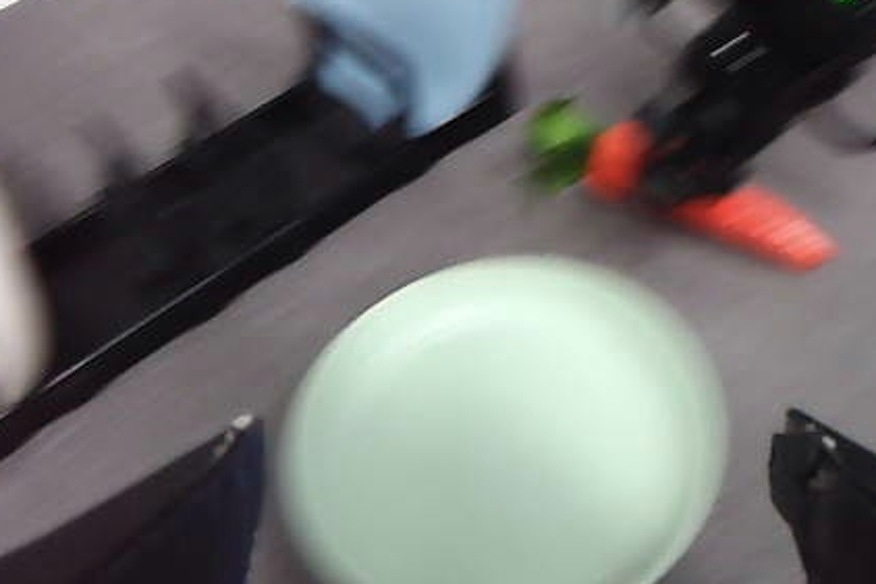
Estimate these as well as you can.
Prompt: how much left or right till im lined up with the green plate @ <503, 445>
Reply in plain English.
Response: Should be 0.4 inches left.

Prompt: how far ahead of the gripper tips is the green plate @ <503, 445> along its axis
Reply in plain English.
Response: About 11.4 inches along the axis.

